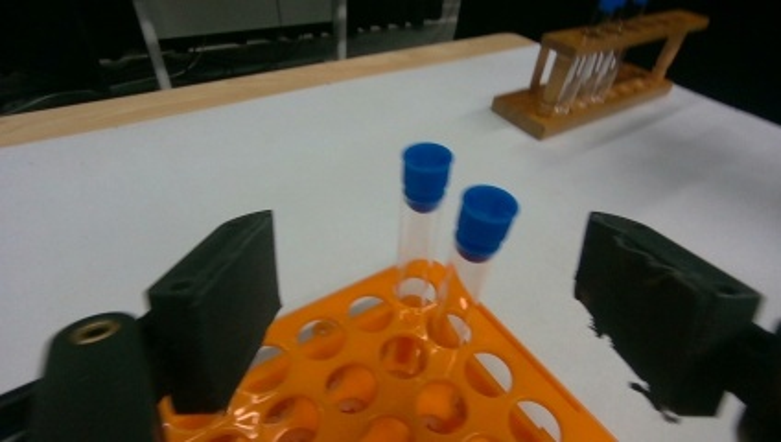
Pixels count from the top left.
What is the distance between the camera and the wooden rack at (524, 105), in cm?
39.6 centimetres
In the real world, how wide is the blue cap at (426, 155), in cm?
1.4 centimetres
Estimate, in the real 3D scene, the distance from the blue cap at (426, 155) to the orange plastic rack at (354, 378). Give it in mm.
85 millimetres
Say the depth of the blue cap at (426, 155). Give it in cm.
12.9 centimetres
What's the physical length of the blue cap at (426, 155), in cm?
2.3 centimetres
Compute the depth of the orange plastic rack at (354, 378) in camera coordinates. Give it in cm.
14.7 centimetres
